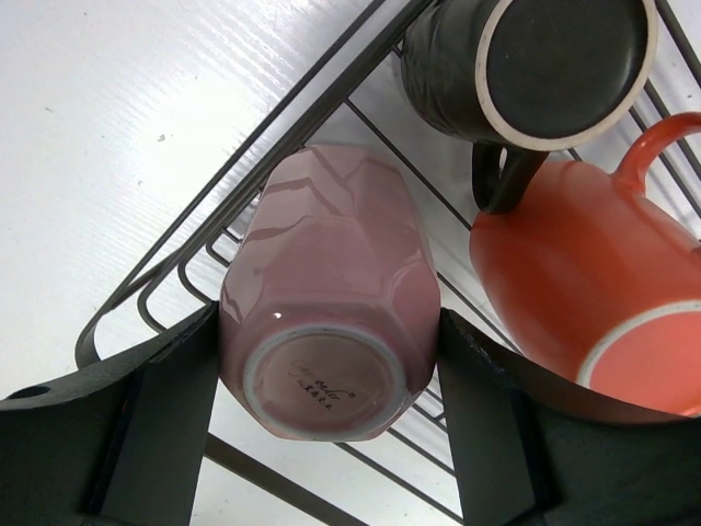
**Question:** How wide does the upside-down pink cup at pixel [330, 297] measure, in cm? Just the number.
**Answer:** 6.6

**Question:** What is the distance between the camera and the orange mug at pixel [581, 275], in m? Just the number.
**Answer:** 0.146

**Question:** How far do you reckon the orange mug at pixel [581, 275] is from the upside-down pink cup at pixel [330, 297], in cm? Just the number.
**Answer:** 9.1

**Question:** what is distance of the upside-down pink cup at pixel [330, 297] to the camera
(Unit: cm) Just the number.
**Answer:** 11.3

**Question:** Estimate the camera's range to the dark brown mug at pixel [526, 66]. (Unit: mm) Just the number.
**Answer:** 114

